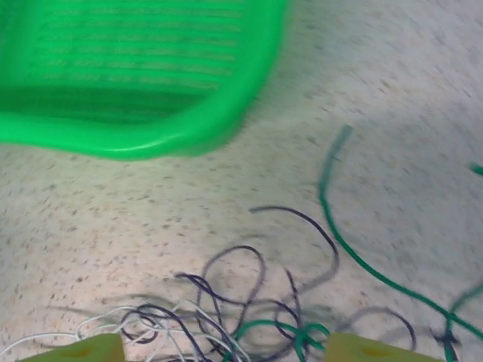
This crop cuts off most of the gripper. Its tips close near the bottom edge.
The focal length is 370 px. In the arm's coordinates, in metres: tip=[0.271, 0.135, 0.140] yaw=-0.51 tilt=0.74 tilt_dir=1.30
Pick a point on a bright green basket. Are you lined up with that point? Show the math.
Bright green basket: at (122, 72)
Spot straight below the gripper: (271, 327)
Error right in the image ≈ -0.103 m
Error up in the image ≈ 0.183 m
Image right, in the arm's axes = (cos(yaw), sin(yaw)) = (cos(-0.51), sin(-0.51)) = (0.873, -0.488)
Image up, in the arm's axes = (-sin(yaw), cos(yaw)) = (0.488, 0.873)
Move = error right × image right + error up × image up = -0.103 × (0.873, -0.488) + 0.183 × (0.488, 0.873) = (-0.001, 0.210) m
Goal = tip + move = (0.271, 0.135) + (-0.001, 0.210) = (0.270, 0.345) m
Length of the move = √((-0.001)² + 0.210²) = 0.210 m
Lined up (within 0.02 m)? 0.210 ≥ 0.02, so no
